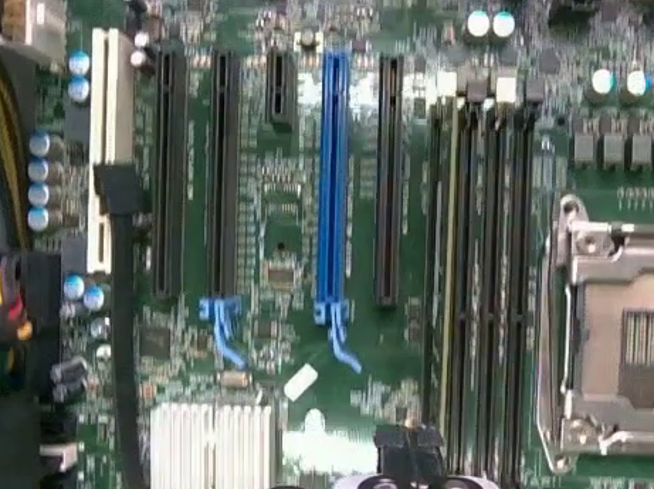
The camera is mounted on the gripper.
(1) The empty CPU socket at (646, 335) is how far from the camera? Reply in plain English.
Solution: From the viewpoint of this photo, the empty CPU socket at (646, 335) is 19.5 cm away.
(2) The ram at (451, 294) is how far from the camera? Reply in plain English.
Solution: From the viewpoint of this photo, the ram at (451, 294) is 20.3 cm away.
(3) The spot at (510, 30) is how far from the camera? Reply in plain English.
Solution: From the viewpoint of this photo, the spot at (510, 30) is 19.6 cm away.
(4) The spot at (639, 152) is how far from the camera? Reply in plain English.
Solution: From the viewpoint of this photo, the spot at (639, 152) is 19.2 cm away.
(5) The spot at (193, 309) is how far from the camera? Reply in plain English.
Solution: From the viewpoint of this photo, the spot at (193, 309) is 21.6 cm away.
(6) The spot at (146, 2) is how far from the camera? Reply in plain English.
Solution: From the viewpoint of this photo, the spot at (146, 2) is 21.8 cm away.
